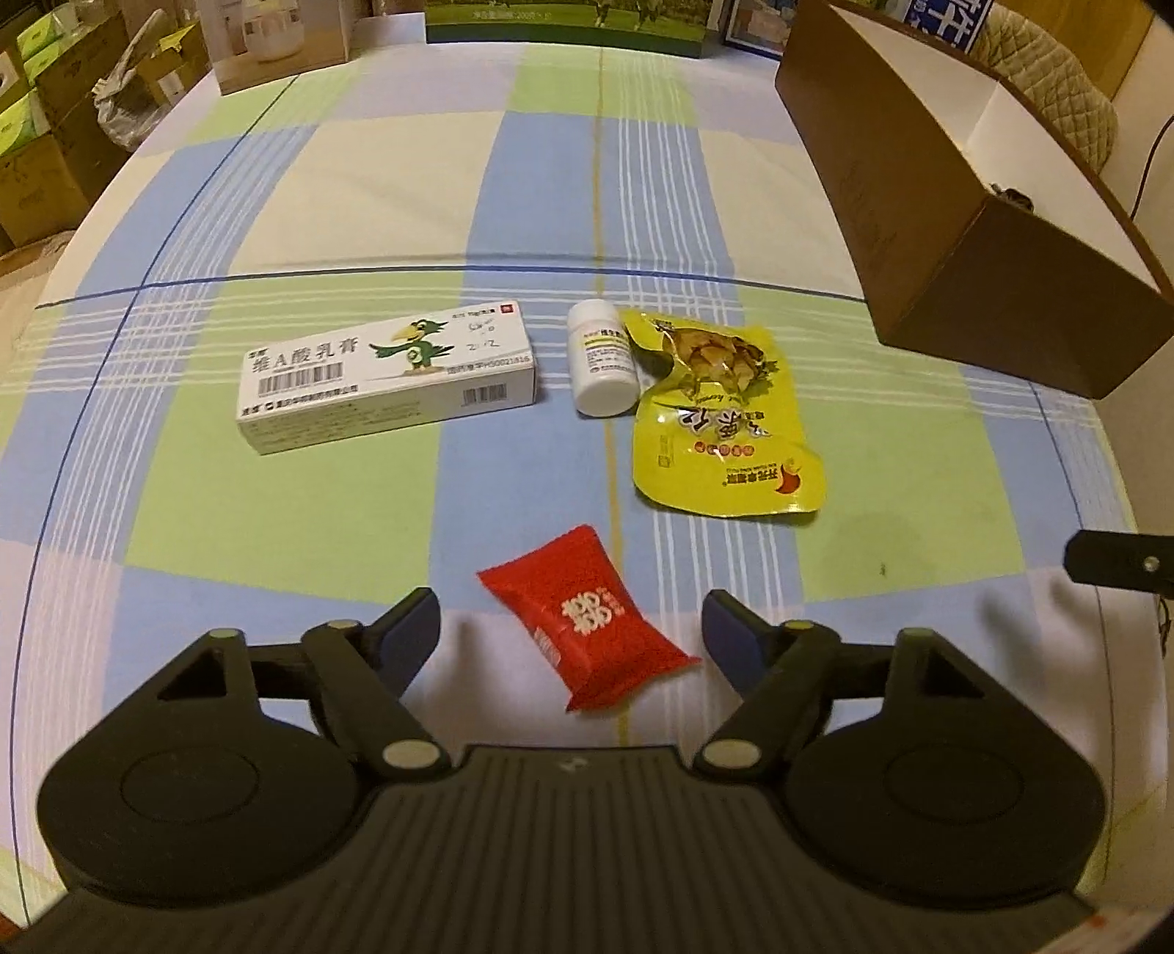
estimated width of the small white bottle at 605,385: 2.6 cm
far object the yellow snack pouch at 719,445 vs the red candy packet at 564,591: the yellow snack pouch
